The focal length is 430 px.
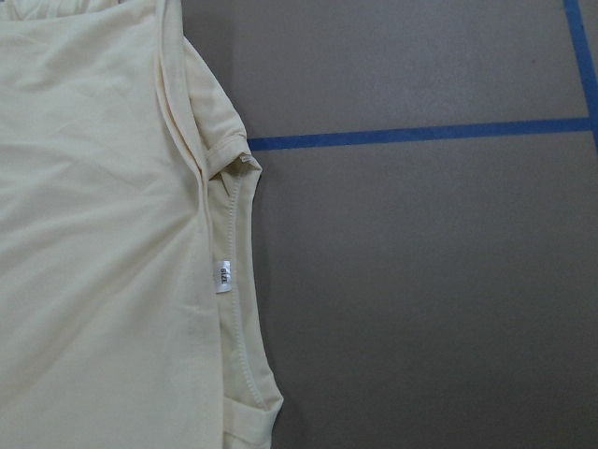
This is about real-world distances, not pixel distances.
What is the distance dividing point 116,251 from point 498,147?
27.6 cm

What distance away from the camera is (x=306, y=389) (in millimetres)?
276

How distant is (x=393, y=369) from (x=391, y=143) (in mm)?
155

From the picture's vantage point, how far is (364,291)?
0.944ft

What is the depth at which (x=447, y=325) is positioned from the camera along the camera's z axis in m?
0.277

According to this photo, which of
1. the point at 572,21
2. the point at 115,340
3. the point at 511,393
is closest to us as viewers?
the point at 511,393

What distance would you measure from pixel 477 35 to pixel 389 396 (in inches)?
10.54

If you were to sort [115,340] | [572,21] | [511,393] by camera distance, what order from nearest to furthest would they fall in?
1. [511,393]
2. [115,340]
3. [572,21]

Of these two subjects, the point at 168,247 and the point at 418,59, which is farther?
the point at 418,59

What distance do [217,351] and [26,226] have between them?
6.72 inches

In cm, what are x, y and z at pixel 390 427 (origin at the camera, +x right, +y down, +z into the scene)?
(5.5, 12.6, 26.6)

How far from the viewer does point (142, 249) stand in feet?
0.990

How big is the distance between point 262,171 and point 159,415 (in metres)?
0.176

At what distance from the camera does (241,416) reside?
27.1 cm

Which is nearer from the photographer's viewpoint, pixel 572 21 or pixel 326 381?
pixel 326 381

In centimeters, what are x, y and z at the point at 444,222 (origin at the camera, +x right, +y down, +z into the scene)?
(9.7, -0.1, 29.2)

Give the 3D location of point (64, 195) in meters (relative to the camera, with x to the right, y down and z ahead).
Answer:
(-0.174, -0.020, 0.320)

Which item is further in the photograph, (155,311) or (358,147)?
(358,147)

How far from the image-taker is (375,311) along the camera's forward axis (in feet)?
0.932

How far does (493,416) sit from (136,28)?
0.392m

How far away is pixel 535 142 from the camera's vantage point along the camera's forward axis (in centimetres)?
29.7

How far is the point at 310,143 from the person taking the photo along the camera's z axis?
31.8 cm

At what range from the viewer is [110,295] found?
29.5cm
